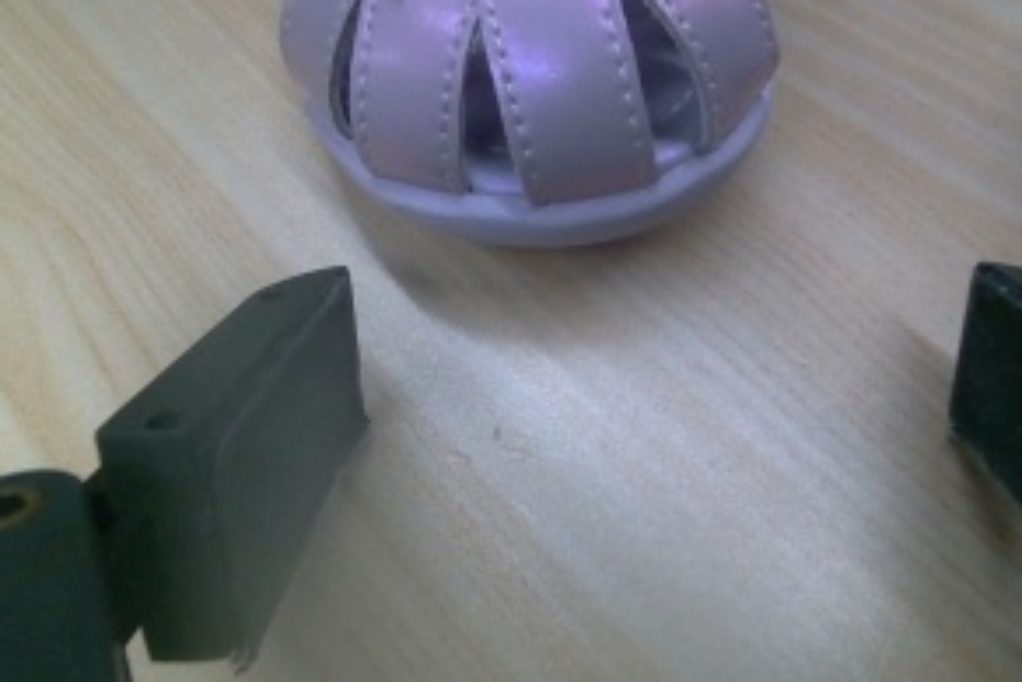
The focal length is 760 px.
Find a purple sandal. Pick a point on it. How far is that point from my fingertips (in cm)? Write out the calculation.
Where the fingertips would meet: at (650, 306), depth ≈ 11.2 cm
Purple sandal: at (533, 43), depth ≈ 8.7 cm
Ahead = object depth − fingertip depth = 8.7 − 11.2 = -2.5 cm
Right of the fingertips ≈ -1.5 cm
Down from the fingertips ≈ -3.1 cm
Distance = √(ahead² + right² + down²) = √((-2.5)² + (-1.5)² + (-3.1)²) = 4.3 cm
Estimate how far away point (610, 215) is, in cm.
9.5
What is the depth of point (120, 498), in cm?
6.0
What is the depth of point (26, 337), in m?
0.110
